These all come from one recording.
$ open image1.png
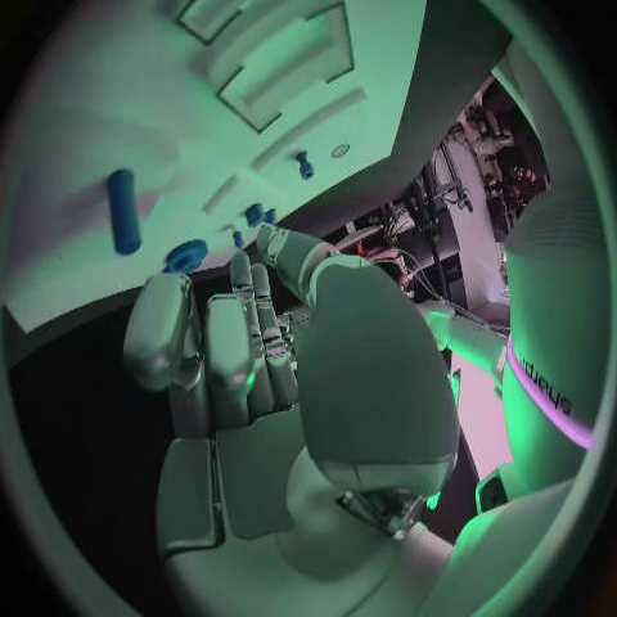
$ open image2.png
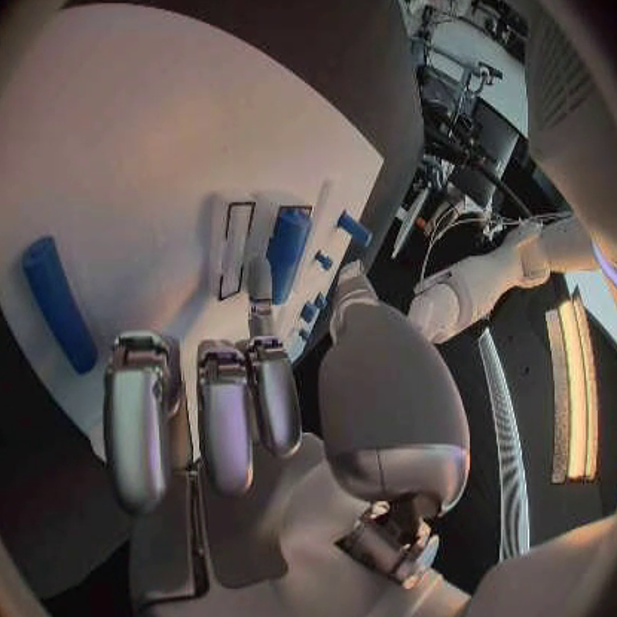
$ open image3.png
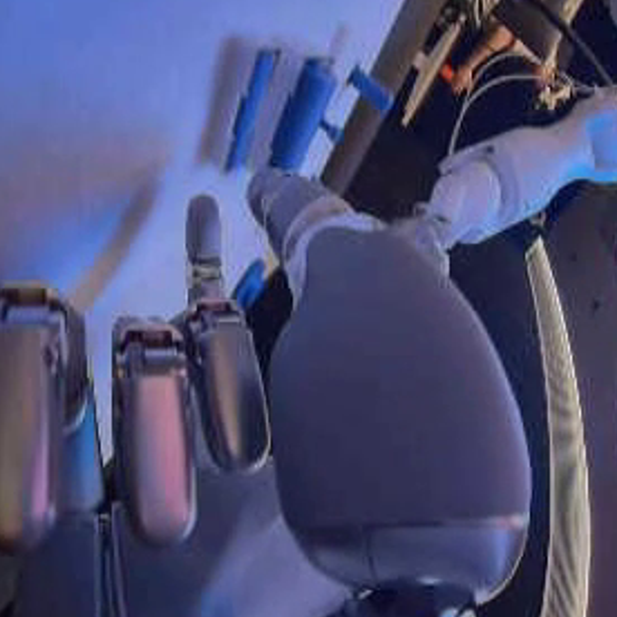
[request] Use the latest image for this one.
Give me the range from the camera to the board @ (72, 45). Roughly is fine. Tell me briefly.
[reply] I'd estimate 0.05 m.
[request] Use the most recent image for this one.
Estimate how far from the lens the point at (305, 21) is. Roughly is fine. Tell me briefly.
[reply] Maybe 0.14 m.
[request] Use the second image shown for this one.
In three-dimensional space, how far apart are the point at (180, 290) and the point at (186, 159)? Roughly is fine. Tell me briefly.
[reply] Looks like 0.06 m.
